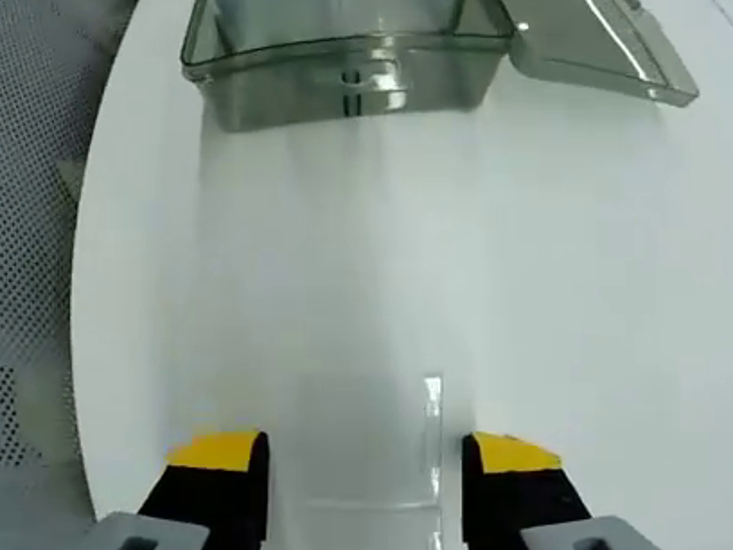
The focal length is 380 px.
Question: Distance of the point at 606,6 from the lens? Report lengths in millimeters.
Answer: 143 millimeters.

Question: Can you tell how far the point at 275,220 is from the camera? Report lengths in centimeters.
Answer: 13.8 centimeters.

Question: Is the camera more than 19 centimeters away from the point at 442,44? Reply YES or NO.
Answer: NO.

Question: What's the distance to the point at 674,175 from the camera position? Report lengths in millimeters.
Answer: 143 millimeters.

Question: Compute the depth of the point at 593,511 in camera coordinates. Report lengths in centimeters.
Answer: 11.2 centimeters.

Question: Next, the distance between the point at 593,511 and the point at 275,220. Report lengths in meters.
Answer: 0.174 meters.

